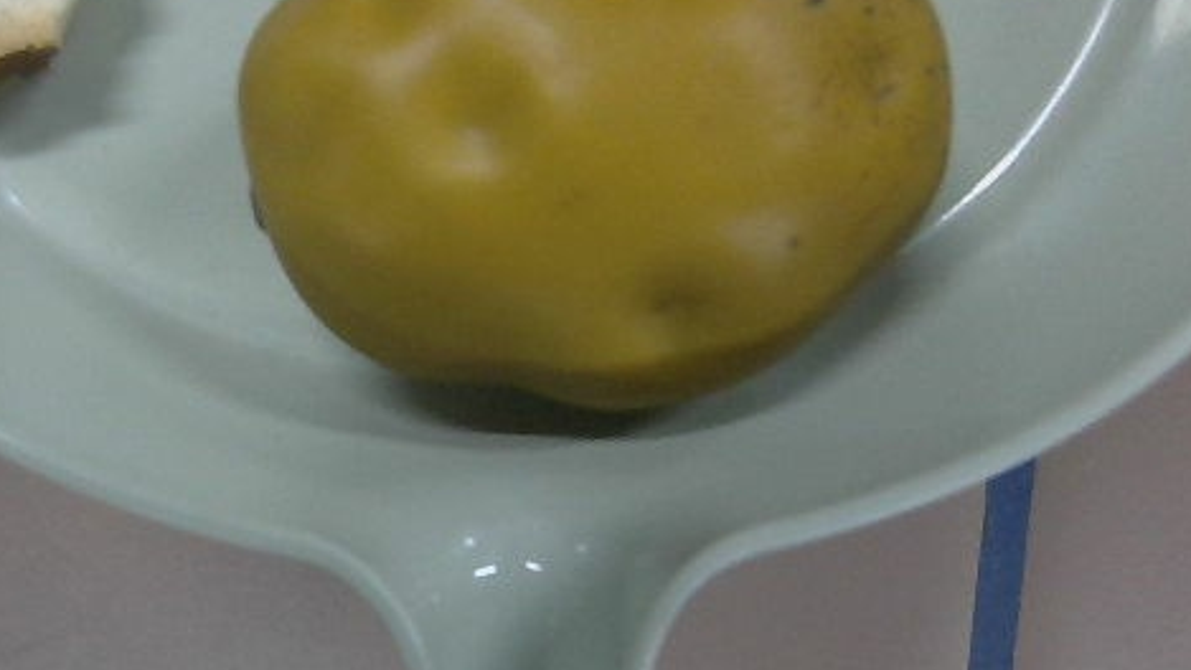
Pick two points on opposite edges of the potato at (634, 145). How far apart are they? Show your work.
Real size ≈ 8.5 cm
Opposite edges: (242, 84), (932, 193)
Size in pixels = √((932 - 242)² + (193 - 84)²) = 699 px
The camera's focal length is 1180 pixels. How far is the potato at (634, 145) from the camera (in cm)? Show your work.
Depth = focal length · real size / size in pixels = 1180 · 8.5 / 699 = 14.3 cm
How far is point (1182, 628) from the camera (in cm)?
25.9
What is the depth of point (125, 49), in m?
0.181
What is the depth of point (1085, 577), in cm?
25.6
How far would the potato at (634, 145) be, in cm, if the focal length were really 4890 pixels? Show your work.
Depth = focal length · real size / size in pixels = 4890 · 8.5 / 699 = 59.5 cm
